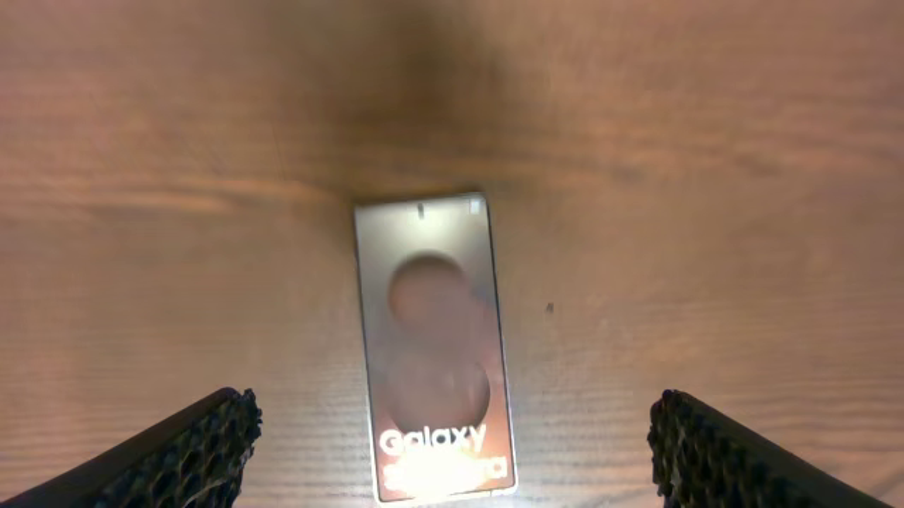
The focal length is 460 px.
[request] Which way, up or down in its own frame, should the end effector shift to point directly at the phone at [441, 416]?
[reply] Down.
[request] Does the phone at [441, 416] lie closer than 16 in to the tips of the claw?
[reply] Yes.
